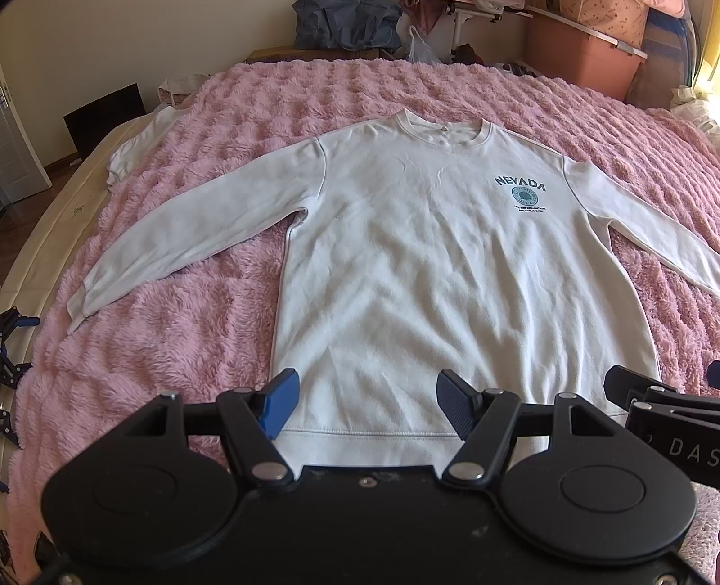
the surface at (582, 155) → the surface at (326, 326) length - 63.8 cm
fluffy pink fleece blanket pixel - (171, 324)
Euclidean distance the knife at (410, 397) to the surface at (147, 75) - Not in this picture
